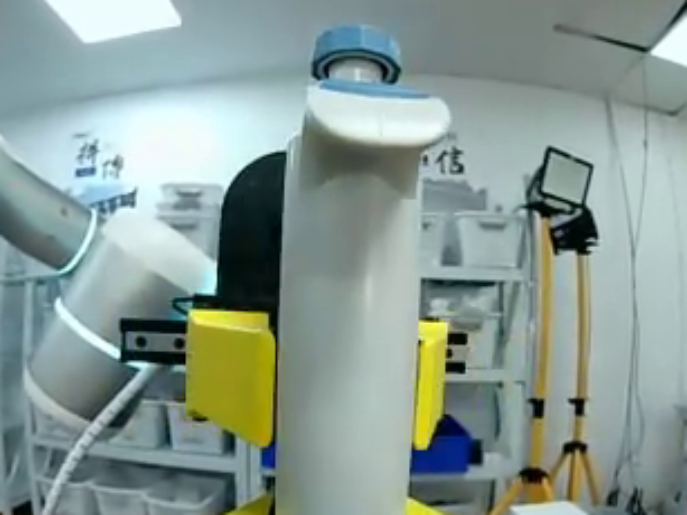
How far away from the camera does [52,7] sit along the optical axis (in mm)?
1772

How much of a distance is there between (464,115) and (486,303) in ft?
4.315

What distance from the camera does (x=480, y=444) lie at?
186.5 cm

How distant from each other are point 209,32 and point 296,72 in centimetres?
61.5

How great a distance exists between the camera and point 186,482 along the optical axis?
1.961 metres

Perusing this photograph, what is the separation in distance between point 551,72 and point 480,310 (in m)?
1.646

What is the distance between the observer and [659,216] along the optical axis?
2454 millimetres

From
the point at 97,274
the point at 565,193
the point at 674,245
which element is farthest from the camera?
the point at 674,245

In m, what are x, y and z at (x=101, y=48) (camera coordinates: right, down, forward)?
(-1.350, -1.248, 2.265)

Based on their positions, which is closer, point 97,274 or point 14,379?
point 97,274

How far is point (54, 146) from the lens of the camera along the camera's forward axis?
2700 mm

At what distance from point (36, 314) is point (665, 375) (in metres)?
3.547

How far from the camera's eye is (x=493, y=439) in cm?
223.1

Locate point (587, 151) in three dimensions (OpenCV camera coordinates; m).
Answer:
(1.451, -0.685, 2.535)

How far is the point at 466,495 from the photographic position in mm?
2072

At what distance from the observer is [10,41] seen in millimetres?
1993

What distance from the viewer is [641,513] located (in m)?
2.070

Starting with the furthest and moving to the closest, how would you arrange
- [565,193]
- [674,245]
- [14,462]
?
[674,245] → [14,462] → [565,193]

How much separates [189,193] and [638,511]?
118.32 inches

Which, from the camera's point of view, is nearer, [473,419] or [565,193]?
[565,193]

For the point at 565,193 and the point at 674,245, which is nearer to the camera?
the point at 565,193

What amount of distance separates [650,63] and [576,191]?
1.231 metres

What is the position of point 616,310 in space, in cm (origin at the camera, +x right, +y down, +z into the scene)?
(153.9, 24.5, 234.0)
